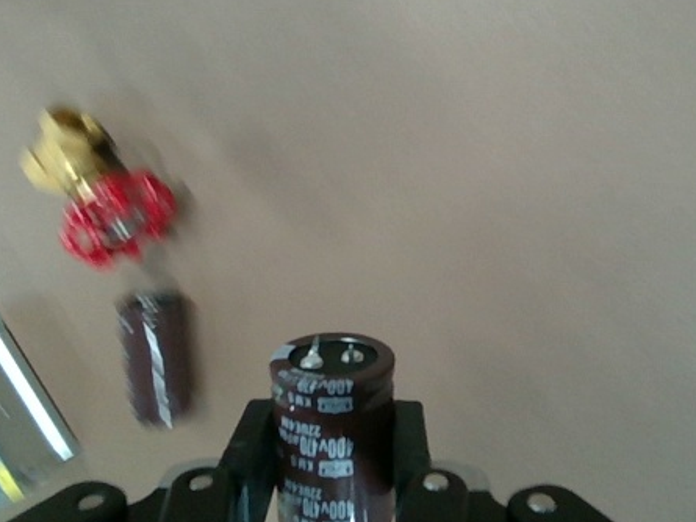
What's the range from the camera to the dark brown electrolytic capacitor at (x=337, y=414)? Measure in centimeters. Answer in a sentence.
It's about 13.7cm away.
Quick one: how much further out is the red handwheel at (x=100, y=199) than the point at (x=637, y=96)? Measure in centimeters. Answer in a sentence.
It's 3.8cm deeper.
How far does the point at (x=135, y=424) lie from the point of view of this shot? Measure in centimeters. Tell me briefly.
Roughly 34.7cm.
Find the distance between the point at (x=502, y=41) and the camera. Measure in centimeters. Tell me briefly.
Around 22.8cm.
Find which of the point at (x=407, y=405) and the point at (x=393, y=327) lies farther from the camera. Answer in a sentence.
I'd go with the point at (x=393, y=327).
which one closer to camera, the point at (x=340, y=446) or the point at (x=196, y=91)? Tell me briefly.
The point at (x=340, y=446), I think.
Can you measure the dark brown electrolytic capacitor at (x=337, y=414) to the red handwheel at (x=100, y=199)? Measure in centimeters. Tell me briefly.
Roughly 16.8cm.
